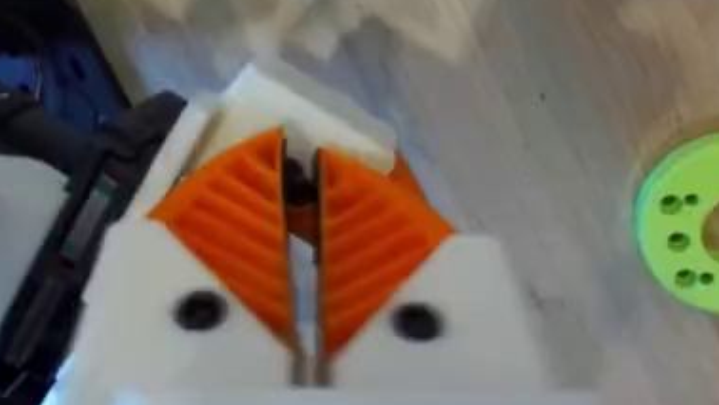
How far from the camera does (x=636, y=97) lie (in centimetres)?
34.4

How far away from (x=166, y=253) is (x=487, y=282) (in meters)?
0.070

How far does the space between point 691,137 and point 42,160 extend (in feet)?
0.954

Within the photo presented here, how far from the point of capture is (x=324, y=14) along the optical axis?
0.356m

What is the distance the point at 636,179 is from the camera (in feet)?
1.175

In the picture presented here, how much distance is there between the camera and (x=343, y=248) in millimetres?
166

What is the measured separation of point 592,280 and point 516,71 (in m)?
0.119

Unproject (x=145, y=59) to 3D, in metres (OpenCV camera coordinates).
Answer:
(-0.122, -0.081, 0.384)

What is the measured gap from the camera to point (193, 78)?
0.381 metres

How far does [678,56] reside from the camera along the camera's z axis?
0.333m

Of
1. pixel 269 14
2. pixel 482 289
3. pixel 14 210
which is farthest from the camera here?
pixel 269 14

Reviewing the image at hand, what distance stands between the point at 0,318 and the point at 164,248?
86mm

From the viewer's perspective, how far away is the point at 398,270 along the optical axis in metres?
0.160

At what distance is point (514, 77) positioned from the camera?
0.350 m

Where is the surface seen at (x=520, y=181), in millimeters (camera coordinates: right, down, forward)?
(82, -11, 369)

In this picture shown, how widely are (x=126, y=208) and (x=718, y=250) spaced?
0.290 metres

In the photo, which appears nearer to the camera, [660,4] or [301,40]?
[660,4]

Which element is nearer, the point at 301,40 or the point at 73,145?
the point at 73,145

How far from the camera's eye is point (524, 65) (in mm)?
347

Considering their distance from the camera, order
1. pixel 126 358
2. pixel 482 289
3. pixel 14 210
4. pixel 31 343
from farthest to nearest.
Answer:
pixel 31 343, pixel 14 210, pixel 482 289, pixel 126 358

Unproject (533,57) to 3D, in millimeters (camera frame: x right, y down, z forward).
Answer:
(85, -71, 345)

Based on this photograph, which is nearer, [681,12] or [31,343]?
[31,343]
